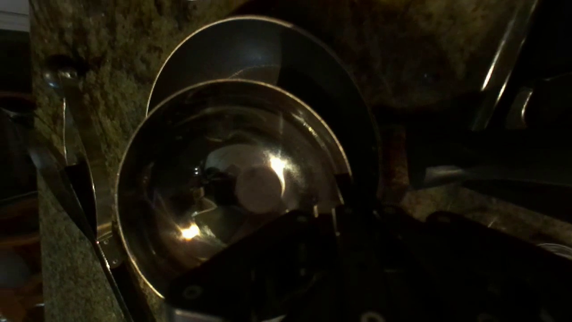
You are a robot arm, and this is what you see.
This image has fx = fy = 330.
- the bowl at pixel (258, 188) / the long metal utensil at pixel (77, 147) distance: 26.5 centimetres
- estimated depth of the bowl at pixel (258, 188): 22.0 centimetres
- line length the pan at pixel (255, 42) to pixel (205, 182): 12.1 centimetres
